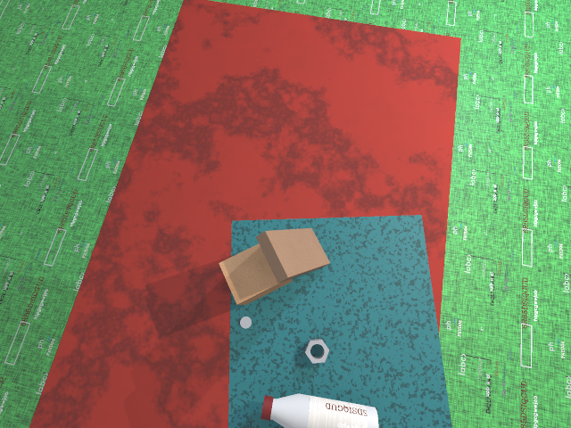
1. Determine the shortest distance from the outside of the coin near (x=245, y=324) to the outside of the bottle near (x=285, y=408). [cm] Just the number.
9.8
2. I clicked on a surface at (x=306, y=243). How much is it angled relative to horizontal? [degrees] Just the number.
59
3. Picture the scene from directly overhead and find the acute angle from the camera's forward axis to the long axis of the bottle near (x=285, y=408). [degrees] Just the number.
78
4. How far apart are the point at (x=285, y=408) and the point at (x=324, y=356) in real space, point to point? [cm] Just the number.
9.1
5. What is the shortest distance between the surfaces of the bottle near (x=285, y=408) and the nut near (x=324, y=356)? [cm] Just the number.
4.3
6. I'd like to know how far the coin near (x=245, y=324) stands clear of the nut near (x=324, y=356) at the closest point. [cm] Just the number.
9.3
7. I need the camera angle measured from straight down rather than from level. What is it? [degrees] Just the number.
16
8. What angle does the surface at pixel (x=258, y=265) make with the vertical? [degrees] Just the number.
90
